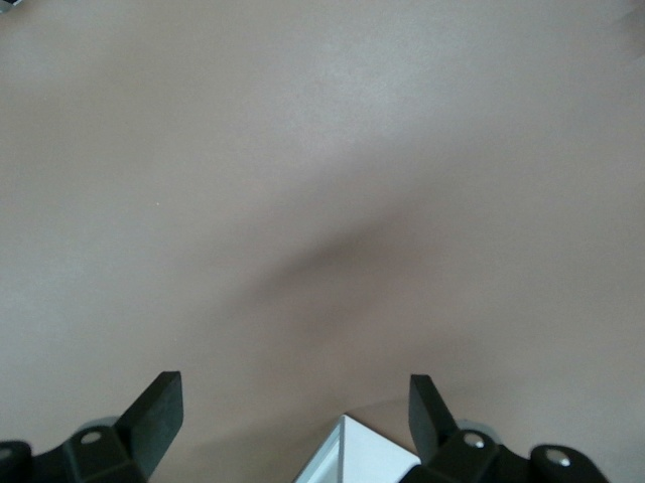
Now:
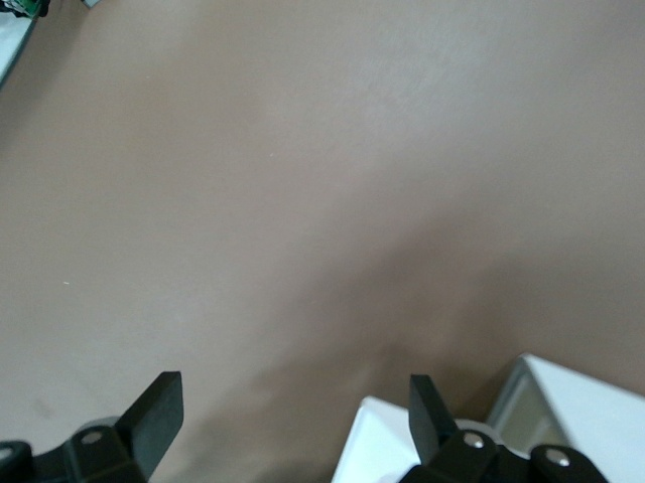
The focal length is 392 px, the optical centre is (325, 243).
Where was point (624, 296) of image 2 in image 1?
hidden
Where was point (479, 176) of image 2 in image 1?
[333, 268]
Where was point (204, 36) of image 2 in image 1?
[109, 82]
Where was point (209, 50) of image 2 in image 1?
[112, 96]
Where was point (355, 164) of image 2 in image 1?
[231, 233]
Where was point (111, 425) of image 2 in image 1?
on the gripper
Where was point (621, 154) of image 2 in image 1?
[442, 277]
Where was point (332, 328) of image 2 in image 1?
[187, 366]
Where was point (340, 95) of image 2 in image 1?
[228, 170]
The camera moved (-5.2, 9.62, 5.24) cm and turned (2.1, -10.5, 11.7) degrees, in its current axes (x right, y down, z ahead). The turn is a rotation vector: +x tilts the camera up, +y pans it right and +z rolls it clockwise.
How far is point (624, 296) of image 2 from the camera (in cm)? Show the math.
In image 1: hidden, so can't triangulate
Depth ≈ 37.1 cm
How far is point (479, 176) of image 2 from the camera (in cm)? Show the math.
In image 1: (333, 268)
Lens distortion: small
With the camera's turn undone = (333, 268) rotated by (-2.1, 10.5, -11.7) degrees = (412, 273)
Parallax in y = 273 - 176 = 97 px
Pixels from centre = 273 - 243 = 30 px
Depth = (focal length * move down - pixels from centre * move ahead) / parallax = (392 * 9.62 - 30 * 5.24) / 97 = (3771.04 - 157.2) / 97 = 3613.84 / 97 = 37.3 cm
